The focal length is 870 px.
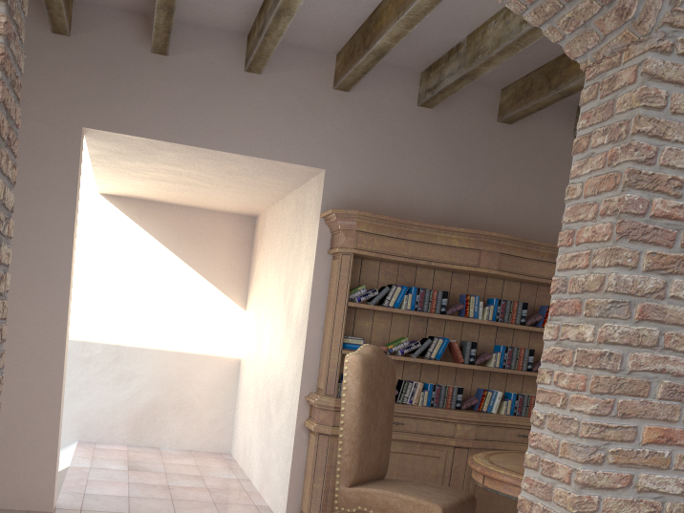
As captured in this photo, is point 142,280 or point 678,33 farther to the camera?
point 142,280

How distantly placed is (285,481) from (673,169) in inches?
137

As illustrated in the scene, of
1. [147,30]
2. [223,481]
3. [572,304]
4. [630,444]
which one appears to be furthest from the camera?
[223,481]

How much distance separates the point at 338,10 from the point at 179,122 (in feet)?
3.74

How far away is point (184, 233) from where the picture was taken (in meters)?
8.20

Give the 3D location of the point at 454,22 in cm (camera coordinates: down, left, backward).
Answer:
(-115, -57, -481)

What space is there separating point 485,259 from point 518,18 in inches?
59.6

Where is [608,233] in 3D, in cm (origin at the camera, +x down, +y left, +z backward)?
(-7, -83, -279)

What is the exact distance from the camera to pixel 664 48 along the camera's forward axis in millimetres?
2780

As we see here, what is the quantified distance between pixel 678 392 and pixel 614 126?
0.86m

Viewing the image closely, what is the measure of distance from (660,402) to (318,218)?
310cm

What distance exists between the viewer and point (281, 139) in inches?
215

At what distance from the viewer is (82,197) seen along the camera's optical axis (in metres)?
8.01

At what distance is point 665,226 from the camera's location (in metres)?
2.76

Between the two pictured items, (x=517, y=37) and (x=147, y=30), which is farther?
(x=147, y=30)

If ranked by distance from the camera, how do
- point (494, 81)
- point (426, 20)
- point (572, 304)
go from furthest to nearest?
point (494, 81) → point (426, 20) → point (572, 304)

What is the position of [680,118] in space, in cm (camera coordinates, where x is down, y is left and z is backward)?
(-40, -103, -280)

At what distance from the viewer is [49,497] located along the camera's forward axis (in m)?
5.01

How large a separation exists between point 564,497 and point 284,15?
2725 millimetres

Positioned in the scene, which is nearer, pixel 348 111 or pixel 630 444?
pixel 630 444

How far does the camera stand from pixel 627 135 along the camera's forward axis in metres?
2.81

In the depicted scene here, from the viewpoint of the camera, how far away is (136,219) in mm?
8104

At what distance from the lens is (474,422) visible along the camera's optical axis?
5306mm
